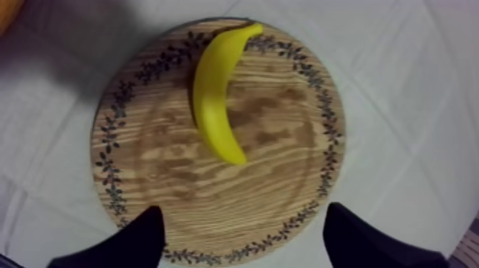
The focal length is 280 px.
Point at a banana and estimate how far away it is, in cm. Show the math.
Location: (213, 100)
Edges: (216, 154), (230, 28)
Apparent size = sqrt((230 - 216)^2 + (154 - 28)^2) = 127 px
True size: about 13.4 cm
Distance = focal length * true size / apparent size = 280 * 13.4 / 127 = 29.5 cm
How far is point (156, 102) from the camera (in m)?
0.276
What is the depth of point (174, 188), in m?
0.311
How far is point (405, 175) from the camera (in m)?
0.458
